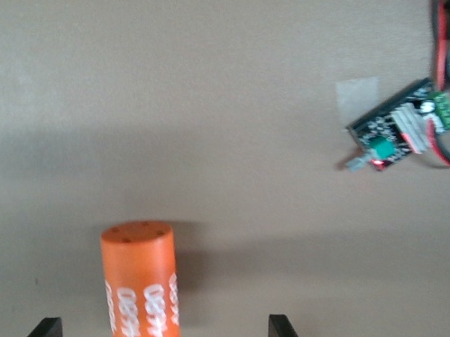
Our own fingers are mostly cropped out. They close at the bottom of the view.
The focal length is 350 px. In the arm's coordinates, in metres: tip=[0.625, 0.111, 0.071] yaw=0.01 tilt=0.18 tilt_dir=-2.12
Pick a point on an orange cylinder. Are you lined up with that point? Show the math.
Orange cylinder: at (139, 267)
Going straight down, the gripper lands at: (186, 252)
Error right in the image ~ -0.023 m
Error up in the image ~ 0.007 m, ignoring height (the point only appears below the landing spot because of the viewpoint)
Image right, in the arm's axes = (cos(yaw), sin(yaw)) = (cos(0.01), sin(0.01)) = (1.000, 0.010)
Image up, in the arm's axes = (-sin(yaw), cos(yaw)) = (-0.010, 1.000)
Move = error right * image right + error up * image up = -0.023 * (1.000, 0.010) + 0.007 * (-0.010, 1.000) = (-0.023, 0.007) m
Target = tip + move = (0.625, 0.111) + (-0.023, 0.007) = (0.602, 0.118) m
Distance to move = sqrt((-0.023)**2 + 0.007**2) = 0.024 m
Lined up (within 0.02 m)? 0.024 >= 0.02, so no
